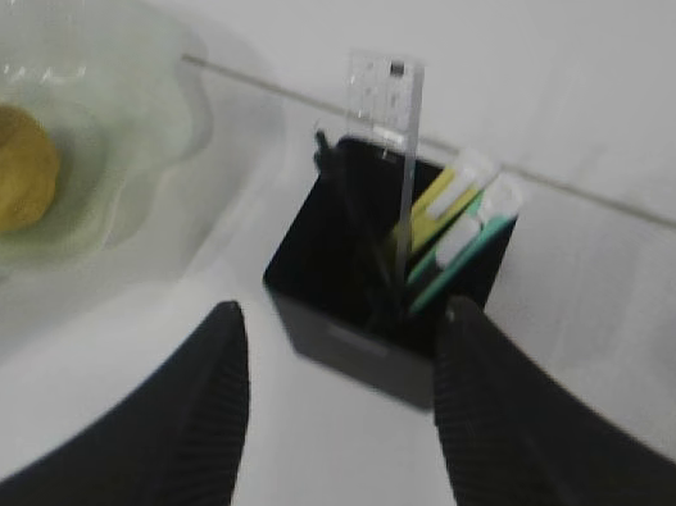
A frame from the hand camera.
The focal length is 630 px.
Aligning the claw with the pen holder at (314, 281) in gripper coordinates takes 0.008 metres left and 0.068 metres down.
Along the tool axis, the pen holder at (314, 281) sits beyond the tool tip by 0.117 metres.
